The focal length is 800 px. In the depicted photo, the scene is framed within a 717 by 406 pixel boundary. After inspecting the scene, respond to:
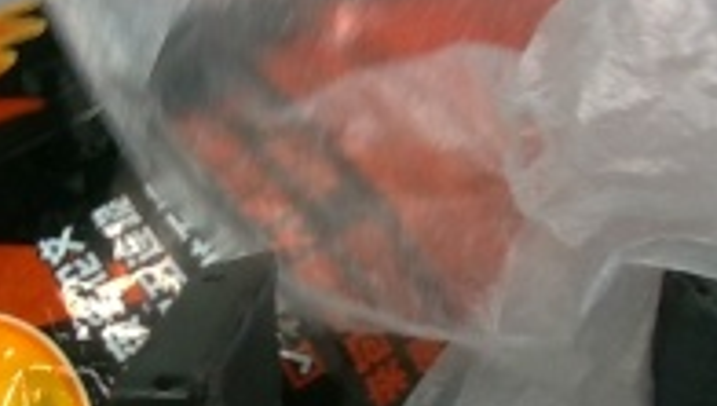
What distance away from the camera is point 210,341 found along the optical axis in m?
0.074

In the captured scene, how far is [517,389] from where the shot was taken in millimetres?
116

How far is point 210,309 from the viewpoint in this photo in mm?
82

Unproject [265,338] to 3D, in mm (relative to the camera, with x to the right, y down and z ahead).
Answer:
(-10, 15, 87)

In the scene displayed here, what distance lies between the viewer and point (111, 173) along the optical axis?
0.110m

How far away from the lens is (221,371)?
7.0 centimetres

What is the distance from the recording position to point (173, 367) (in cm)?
6.9

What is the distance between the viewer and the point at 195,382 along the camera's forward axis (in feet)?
0.217

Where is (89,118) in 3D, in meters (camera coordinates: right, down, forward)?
(-0.038, -0.012, 0.117)

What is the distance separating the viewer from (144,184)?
0.352 ft

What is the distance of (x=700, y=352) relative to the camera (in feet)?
0.285

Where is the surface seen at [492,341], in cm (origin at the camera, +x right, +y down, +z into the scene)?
(2.0, 2.0, 11.5)
